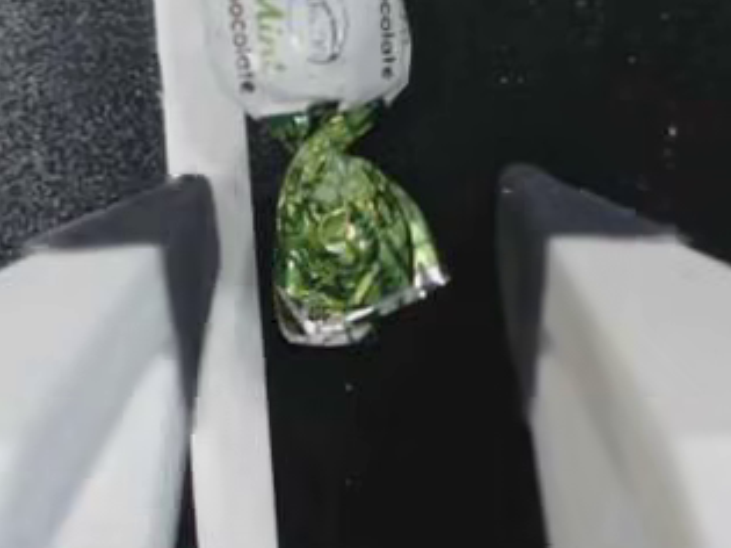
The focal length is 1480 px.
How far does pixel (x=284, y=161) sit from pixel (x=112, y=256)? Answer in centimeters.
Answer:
5.7 cm.
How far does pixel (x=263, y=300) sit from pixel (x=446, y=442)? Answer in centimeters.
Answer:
2.5 cm.
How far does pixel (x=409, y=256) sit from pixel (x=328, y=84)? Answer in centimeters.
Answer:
2.0 cm.
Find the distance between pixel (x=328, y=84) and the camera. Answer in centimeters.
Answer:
14.1 cm.
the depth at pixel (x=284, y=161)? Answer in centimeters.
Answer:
15.7 cm.
